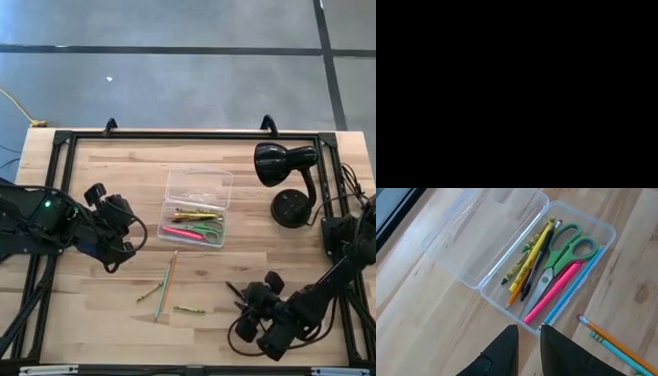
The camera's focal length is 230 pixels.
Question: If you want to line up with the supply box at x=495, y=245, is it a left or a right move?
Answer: Left.

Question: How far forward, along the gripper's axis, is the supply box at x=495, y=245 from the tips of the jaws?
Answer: Roughly 340 mm.

